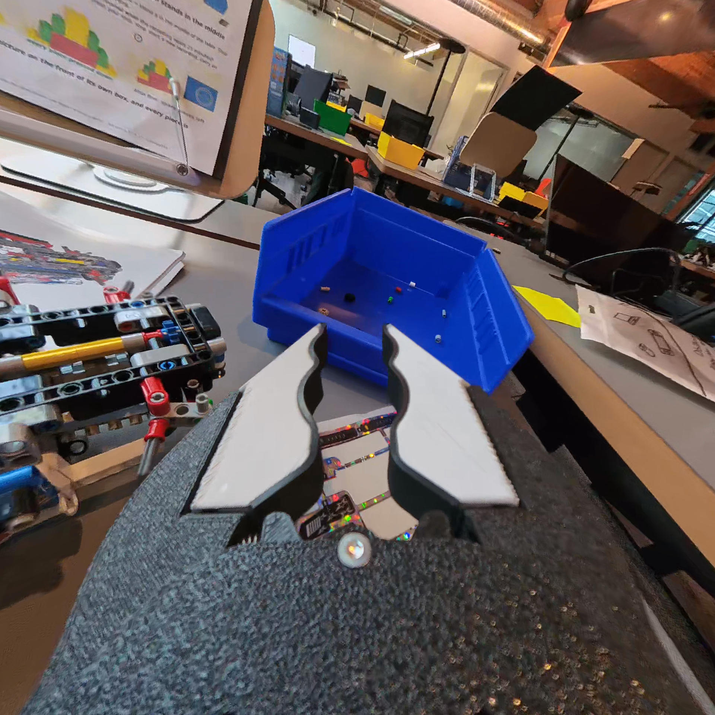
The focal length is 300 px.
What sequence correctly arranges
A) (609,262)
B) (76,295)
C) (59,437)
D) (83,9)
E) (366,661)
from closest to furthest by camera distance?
1. (366,661)
2. (59,437)
3. (76,295)
4. (83,9)
5. (609,262)

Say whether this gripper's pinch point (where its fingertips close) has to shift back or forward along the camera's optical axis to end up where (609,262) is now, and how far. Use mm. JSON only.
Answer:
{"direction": "forward", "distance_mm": 421}

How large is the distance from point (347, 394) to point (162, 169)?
12.61 inches

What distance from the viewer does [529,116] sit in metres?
1.395

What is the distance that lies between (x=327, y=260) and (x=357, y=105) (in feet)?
17.581

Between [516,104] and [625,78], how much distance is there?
606.3cm

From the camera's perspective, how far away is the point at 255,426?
8.0cm

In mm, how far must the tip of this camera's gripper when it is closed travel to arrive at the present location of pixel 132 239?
329

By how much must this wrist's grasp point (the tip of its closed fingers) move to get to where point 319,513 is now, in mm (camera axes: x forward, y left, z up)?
(24, 22, -106)

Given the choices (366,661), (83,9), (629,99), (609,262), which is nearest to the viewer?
(366,661)

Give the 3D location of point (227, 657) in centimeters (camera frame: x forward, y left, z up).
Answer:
(4.0, 1.7, -4.0)

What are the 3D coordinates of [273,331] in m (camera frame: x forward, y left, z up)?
(0.269, 0.075, 0.023)

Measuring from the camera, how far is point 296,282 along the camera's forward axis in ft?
1.018

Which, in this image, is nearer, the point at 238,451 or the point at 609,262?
the point at 238,451

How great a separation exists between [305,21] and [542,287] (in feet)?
23.637

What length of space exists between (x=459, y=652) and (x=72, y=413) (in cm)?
14.4

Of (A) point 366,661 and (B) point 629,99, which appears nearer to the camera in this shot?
(A) point 366,661

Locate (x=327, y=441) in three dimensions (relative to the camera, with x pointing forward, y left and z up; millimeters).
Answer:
(216, 21, -60)

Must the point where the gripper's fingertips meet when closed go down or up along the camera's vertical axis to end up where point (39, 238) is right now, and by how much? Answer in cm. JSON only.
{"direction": "up", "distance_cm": 9.6}

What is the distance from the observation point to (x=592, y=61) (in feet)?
14.279

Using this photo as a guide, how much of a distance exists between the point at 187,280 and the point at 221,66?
250 mm

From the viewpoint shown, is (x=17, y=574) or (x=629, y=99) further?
(x=629, y=99)

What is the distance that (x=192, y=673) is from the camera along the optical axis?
39 millimetres

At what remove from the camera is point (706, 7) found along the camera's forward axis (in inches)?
121.93

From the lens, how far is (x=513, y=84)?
4.140 feet

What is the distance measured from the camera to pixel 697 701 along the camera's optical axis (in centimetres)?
16.5

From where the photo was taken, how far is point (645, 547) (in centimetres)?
108.0
